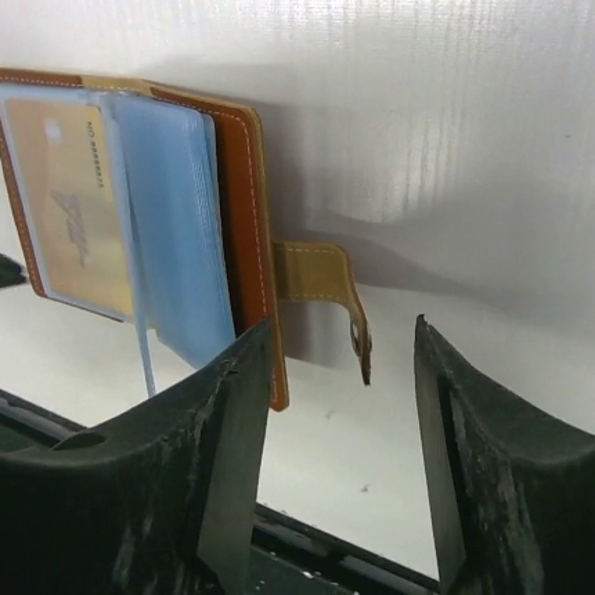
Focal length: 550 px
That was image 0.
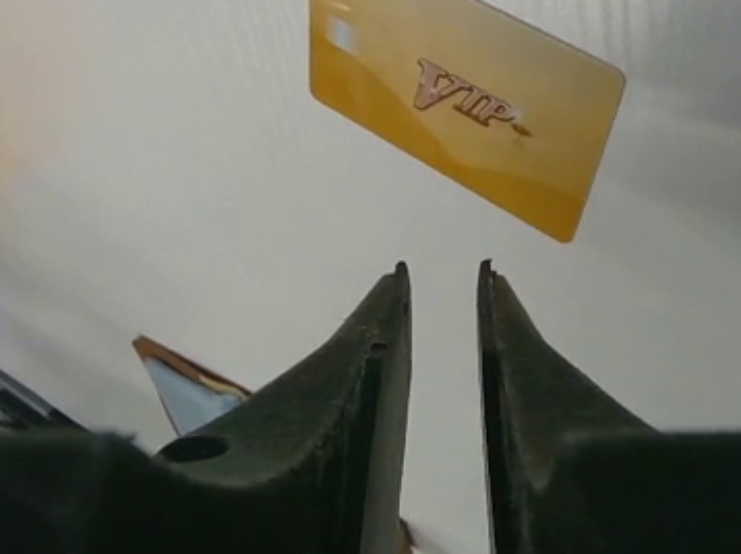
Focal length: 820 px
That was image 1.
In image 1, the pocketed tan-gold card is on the right.
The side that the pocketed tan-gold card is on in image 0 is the left.
